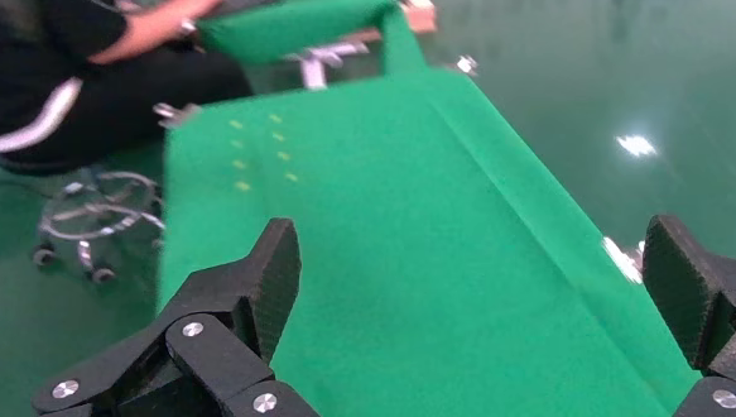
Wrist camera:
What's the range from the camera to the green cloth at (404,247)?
0.729 metres.

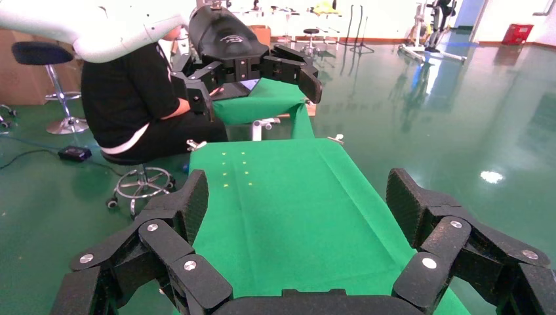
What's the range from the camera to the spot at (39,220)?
1.427 metres.

